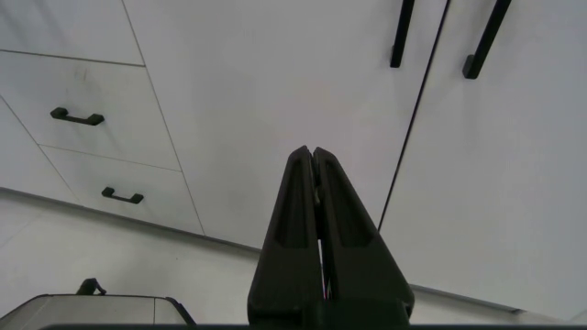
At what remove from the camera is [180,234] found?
0.84 m

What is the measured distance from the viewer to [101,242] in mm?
830

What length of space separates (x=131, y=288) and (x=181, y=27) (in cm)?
65.5

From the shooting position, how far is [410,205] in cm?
46.2

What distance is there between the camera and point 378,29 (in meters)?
0.31

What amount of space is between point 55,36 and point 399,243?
0.65 m

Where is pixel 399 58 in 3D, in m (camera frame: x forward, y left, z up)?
(0.307, -0.109, 0.112)

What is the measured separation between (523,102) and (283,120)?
0.923 ft

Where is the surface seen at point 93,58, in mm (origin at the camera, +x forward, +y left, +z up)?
(455, 309, 168)

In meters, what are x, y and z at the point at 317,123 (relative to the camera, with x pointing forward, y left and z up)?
(0.413, -0.033, 0.060)

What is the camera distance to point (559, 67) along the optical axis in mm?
289

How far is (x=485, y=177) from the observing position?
39.0cm

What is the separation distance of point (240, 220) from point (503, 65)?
51.1cm

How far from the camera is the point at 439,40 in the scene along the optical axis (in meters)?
0.30

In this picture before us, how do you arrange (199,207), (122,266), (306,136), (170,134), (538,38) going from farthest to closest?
1. (122,266)
2. (199,207)
3. (170,134)
4. (306,136)
5. (538,38)

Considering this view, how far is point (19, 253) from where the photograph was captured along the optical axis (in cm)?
81.5

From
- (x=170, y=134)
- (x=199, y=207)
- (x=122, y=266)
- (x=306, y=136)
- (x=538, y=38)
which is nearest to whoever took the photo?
(x=538, y=38)

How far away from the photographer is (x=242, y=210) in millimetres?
606

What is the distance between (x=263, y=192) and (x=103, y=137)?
1.110 feet

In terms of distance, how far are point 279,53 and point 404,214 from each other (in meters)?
0.31

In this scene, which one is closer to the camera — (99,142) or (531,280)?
(531,280)

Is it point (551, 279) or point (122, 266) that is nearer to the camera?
point (551, 279)

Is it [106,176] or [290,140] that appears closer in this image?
[290,140]
